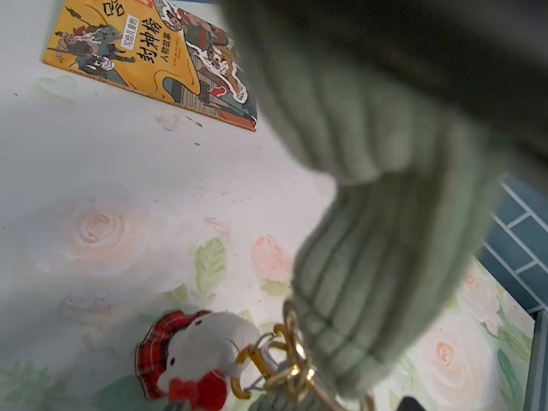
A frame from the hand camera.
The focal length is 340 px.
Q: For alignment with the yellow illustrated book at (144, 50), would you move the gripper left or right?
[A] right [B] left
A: [B]
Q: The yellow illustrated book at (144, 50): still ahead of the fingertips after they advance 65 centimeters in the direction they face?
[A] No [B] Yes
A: [A]
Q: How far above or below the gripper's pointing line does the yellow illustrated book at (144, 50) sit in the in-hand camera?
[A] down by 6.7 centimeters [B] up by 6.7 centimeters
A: [B]
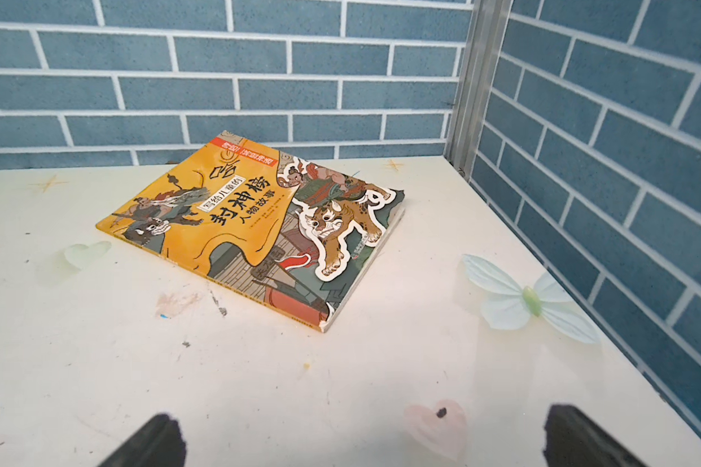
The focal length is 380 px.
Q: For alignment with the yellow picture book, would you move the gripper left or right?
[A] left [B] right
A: [A]
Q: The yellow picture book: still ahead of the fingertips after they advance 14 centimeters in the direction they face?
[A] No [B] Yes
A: [B]
